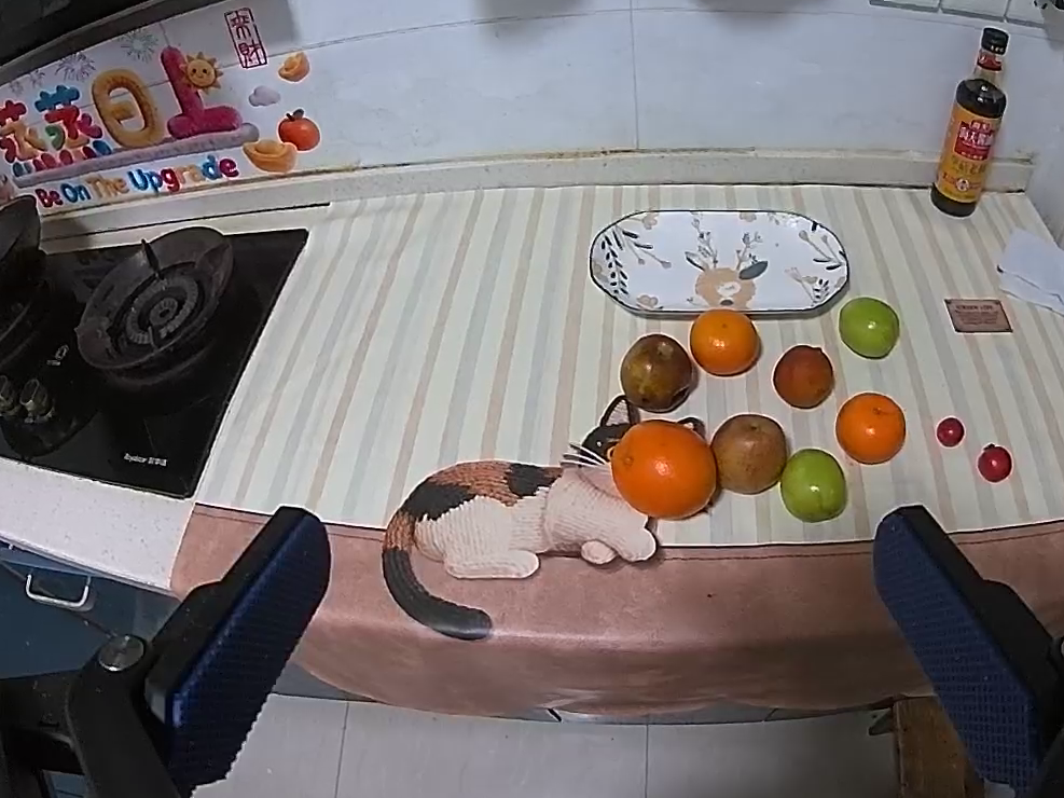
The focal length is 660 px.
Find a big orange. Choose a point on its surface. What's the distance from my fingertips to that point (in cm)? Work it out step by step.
Where the fingertips would meet: at (598, 488), depth ≈ 13.1 cm
Big orange: at (663, 468), depth ≈ 47.9 cm
Ahead = object depth − fingertip depth = 47.9 − 13.1 = 34.8 cm
Right of the fingertips ≈ 4.8 cm
Down from the fingertips ≈ 7.8 cm
Total distance = √(ahead² + right² + down²) = √(34.8² + 4.8² + 7.8²) = 36.0 cm
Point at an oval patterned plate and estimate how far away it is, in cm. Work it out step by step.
Location: (676, 259)
Edges: (590, 262), (846, 262)
Span in pixels = 846 − 590 = 256 px
Real span ≈ 27.4 cm
Depth = focal length × real span ÷ span in pixels = 660 × 27.4 ÷ 256 = 70.6 cm
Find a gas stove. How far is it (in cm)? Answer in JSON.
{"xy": [112, 366], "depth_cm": 62.0}
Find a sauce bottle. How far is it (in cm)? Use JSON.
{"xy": [975, 122], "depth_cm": 64.0}
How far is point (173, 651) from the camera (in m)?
0.066
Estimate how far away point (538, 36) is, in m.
0.676
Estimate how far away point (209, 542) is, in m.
0.507
